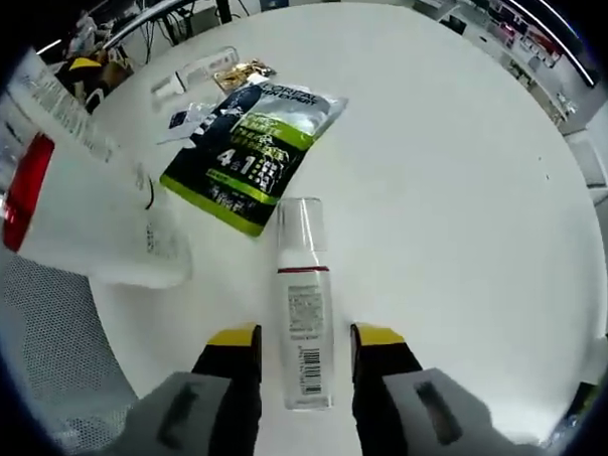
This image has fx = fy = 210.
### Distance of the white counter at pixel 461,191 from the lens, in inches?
The white counter at pixel 461,191 sits about 5.8 inches away.

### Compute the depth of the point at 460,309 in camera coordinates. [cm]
Close to 11.9 centimetres.

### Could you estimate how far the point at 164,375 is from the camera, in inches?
I'd estimate 4.2 inches.

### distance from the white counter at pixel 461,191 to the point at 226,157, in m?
They're about 0.202 metres apart.

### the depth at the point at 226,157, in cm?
It's 15.6 centimetres away.

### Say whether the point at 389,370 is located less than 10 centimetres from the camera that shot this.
yep

